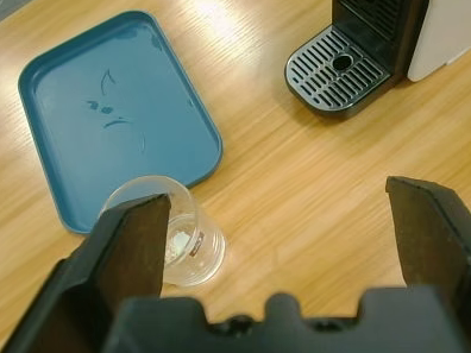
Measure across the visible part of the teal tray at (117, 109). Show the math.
Actual size ≈ 17.2 cm
Edges: (38, 153), (190, 83)
Apparent size = √((190 - 38)² + (153 - 83)²) = 167 px
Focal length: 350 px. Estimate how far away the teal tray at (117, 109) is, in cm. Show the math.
Depth = focal length × actual size / apparent size = 350 × 17.2 / 167 = 36.0 cm
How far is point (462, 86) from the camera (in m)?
0.336
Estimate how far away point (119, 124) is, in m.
0.369
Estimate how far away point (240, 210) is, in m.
0.325
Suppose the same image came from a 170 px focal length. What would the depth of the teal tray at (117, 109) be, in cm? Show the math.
Depth = focal length × actual size / apparent size = 170 × 17.2 / 167 = 17.5 cm
